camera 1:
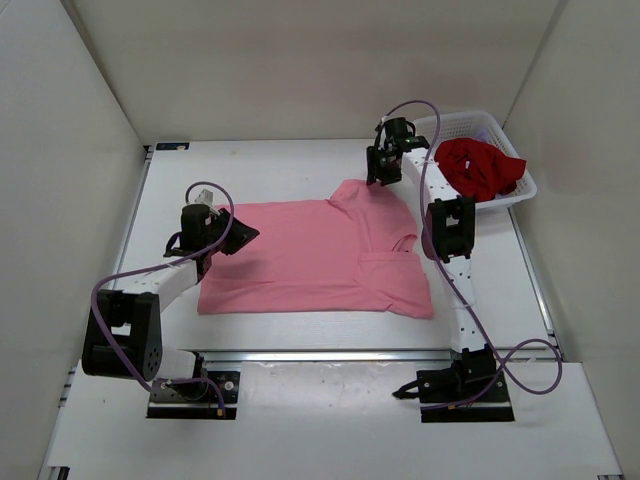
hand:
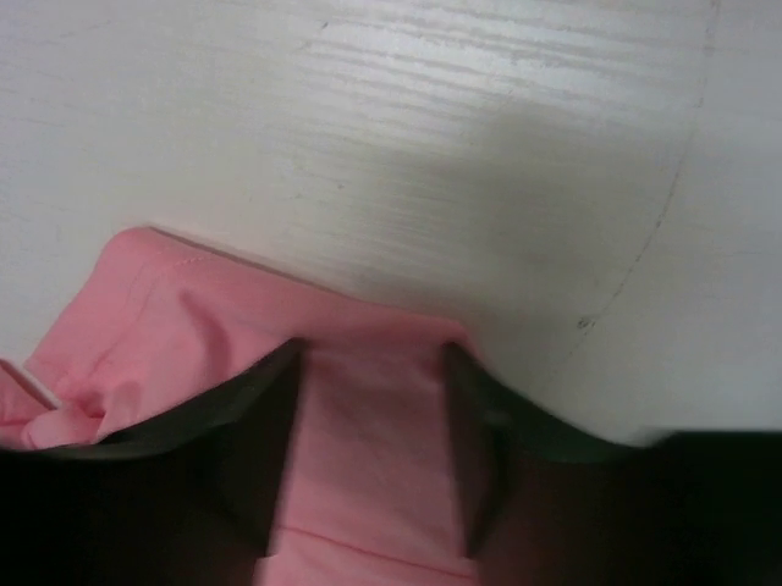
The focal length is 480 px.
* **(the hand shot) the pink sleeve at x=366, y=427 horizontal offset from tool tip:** Left by 0.002 m
